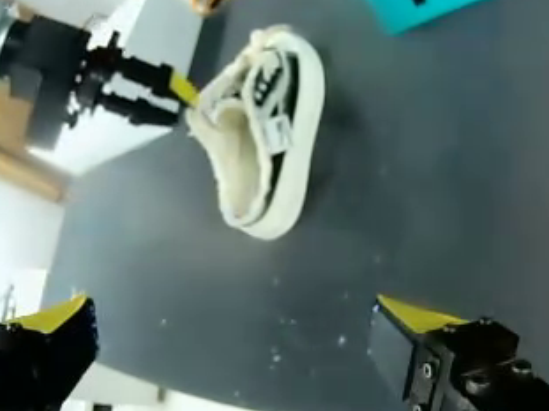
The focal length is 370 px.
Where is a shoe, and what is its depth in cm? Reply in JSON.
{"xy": [263, 134], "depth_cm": 35.0}
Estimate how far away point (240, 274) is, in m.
0.387
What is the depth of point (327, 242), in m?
0.332
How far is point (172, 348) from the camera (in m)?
0.405
